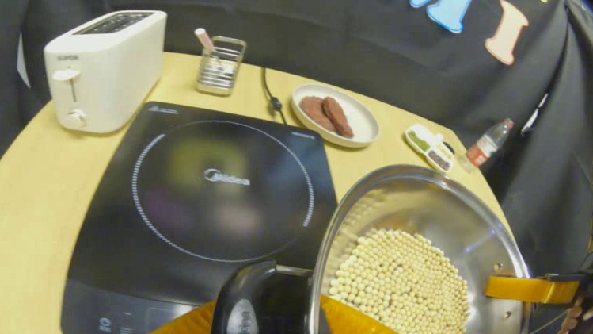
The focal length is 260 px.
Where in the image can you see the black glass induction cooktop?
[211, 203]

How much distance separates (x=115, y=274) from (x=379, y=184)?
24.6cm

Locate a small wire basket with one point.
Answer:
(220, 66)

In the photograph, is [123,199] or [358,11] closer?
[123,199]

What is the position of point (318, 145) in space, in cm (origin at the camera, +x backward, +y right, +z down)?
(-38.9, 3.5, -3.8)

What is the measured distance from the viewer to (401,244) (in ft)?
0.752

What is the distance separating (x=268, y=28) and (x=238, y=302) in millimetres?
699

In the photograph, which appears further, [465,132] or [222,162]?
[465,132]

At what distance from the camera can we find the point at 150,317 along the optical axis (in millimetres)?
144

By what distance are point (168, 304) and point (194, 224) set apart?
0.093 meters

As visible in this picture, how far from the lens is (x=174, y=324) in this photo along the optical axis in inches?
3.42

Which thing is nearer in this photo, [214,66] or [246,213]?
[246,213]

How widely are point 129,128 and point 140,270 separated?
0.213 metres

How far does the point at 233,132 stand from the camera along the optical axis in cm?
34.2

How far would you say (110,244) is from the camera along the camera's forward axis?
0.176 meters

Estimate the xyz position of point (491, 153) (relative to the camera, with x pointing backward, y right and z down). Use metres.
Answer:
(-0.609, 0.605, -0.054)

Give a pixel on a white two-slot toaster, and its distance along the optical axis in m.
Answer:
(105,71), 0.246 m

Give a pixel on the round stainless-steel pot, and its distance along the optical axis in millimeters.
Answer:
(482, 243), 231 millimeters

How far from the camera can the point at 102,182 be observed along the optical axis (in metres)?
0.215

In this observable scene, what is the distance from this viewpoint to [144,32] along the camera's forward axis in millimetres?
299

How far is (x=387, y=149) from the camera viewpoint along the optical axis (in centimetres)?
56.7
